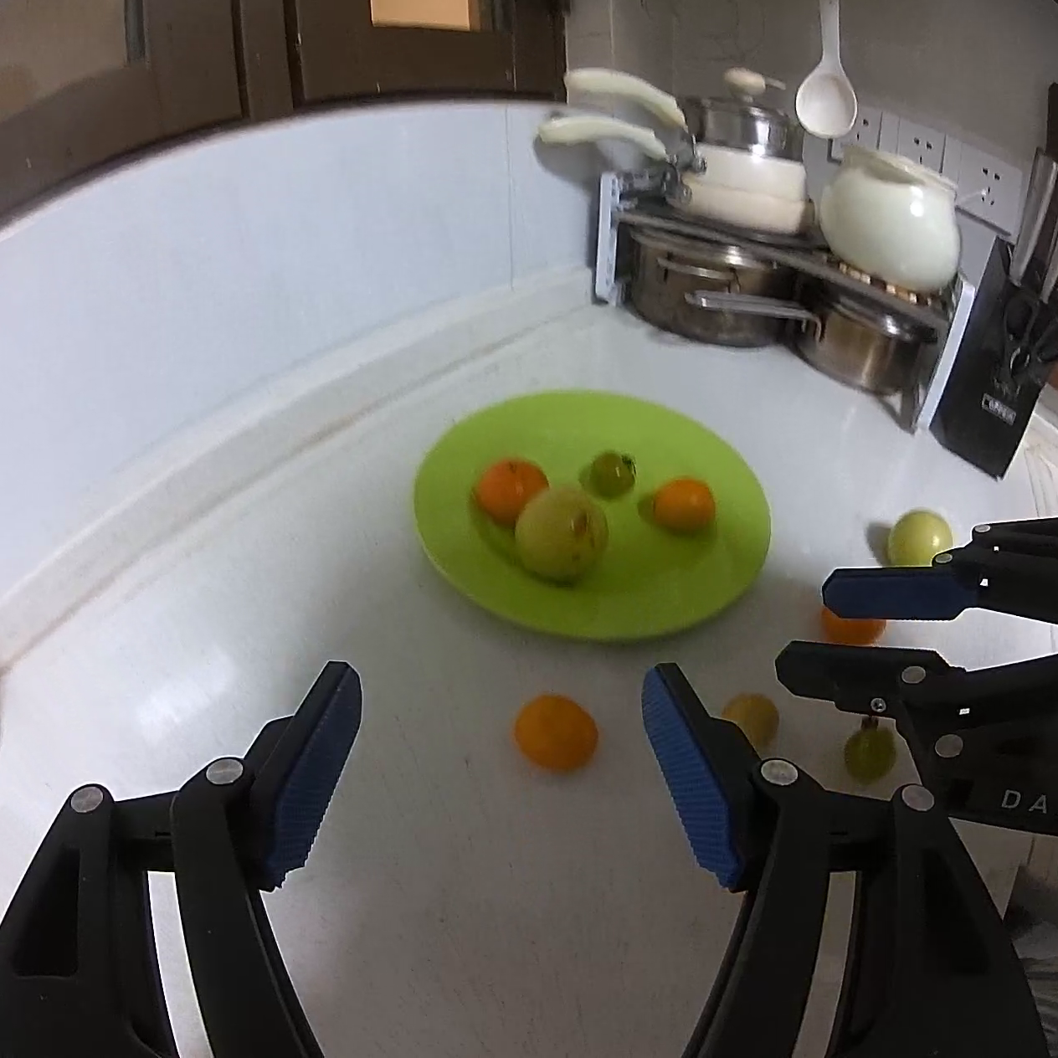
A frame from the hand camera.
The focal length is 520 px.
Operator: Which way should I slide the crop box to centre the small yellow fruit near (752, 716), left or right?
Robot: right
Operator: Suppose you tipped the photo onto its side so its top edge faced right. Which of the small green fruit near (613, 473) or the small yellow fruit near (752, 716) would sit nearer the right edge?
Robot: the small green fruit
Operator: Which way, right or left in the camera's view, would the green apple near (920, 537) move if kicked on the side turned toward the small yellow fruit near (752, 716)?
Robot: right
